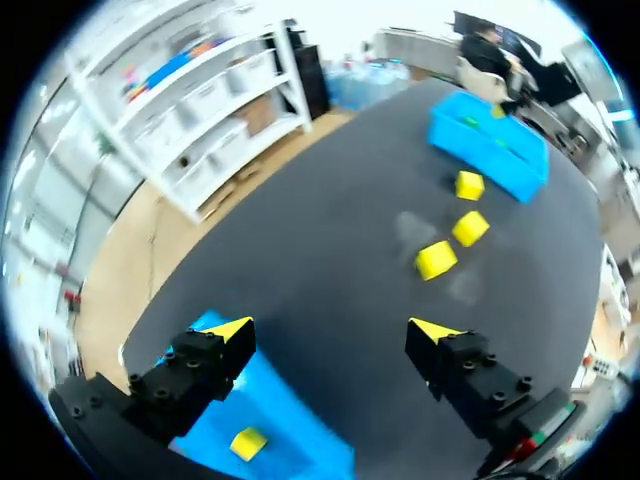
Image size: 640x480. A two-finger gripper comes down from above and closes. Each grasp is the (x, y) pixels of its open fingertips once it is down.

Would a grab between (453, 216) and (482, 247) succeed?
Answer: Yes

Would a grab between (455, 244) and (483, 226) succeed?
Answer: Yes

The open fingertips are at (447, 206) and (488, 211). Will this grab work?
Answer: No

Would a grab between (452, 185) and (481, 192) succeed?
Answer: Yes

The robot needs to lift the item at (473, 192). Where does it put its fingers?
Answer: [[446, 184], [486, 195]]

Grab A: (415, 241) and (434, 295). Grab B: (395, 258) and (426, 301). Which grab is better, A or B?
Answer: A

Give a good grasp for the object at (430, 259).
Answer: [[418, 243], [448, 284]]

